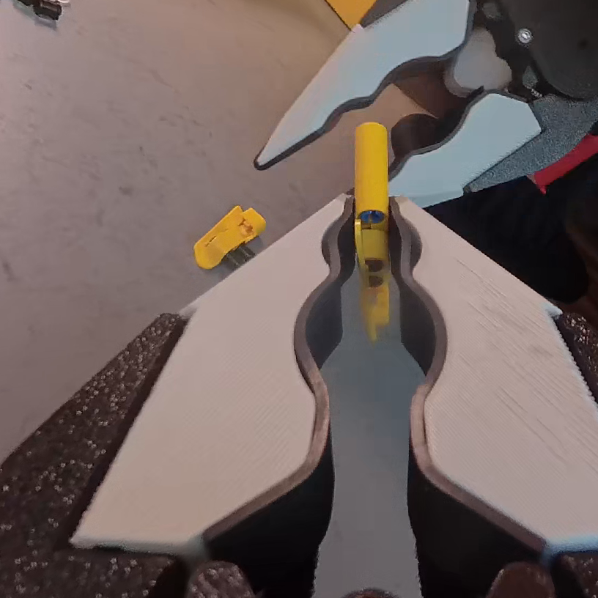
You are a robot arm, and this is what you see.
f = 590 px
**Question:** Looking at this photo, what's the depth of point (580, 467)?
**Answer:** 2.7 inches

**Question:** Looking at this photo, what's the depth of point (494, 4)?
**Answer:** 8.4 inches

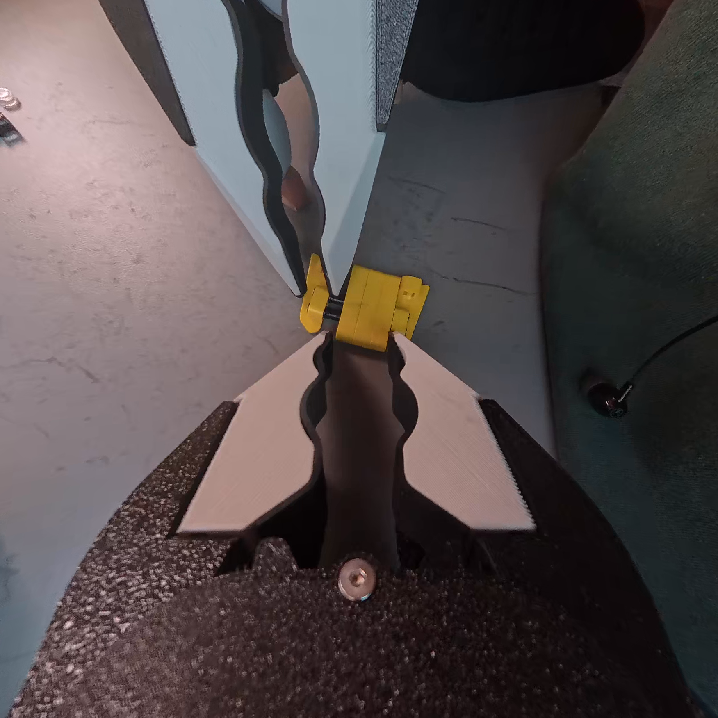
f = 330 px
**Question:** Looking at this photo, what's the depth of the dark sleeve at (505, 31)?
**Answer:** 7.8 inches

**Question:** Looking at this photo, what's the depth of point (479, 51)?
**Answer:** 7.6 inches

